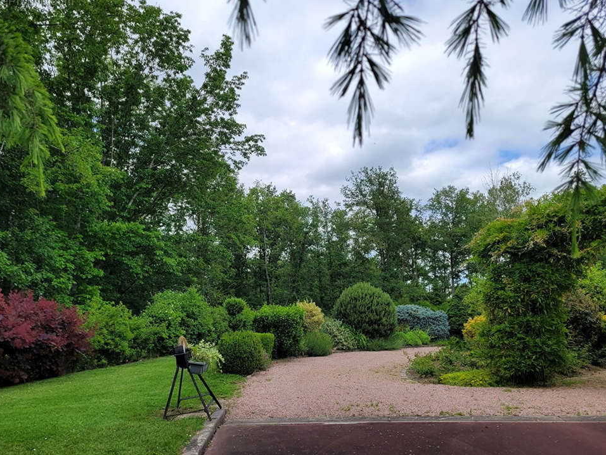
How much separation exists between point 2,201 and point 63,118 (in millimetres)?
3583

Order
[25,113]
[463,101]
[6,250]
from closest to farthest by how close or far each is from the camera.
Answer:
[463,101]
[25,113]
[6,250]

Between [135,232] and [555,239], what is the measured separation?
1436cm

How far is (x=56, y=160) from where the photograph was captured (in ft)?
36.3

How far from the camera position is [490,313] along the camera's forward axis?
6699 mm

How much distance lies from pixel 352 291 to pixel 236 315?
5370 millimetres

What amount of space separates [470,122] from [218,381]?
6.85m

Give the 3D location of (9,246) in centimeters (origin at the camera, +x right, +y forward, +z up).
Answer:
(-901, 1095, -58)

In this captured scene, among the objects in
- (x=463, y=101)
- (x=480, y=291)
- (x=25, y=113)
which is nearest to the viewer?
(x=463, y=101)

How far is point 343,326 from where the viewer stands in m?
14.1

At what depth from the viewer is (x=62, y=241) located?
41.5 ft

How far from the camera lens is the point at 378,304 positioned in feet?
46.1

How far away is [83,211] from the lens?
13.7 m

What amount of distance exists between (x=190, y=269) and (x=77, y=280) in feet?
18.3

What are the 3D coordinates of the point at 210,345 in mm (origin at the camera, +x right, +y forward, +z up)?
(-1982, 7613, -2527)

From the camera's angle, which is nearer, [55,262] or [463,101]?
[463,101]

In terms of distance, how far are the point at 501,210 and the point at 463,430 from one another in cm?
2352

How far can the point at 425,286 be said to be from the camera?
96.6ft

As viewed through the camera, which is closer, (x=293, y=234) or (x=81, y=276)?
(x=81, y=276)

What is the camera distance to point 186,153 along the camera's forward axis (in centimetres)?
1627

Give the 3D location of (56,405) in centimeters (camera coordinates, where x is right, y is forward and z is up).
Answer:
(-363, 522, -261)

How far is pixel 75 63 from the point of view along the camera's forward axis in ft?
42.8

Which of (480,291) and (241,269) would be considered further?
(241,269)
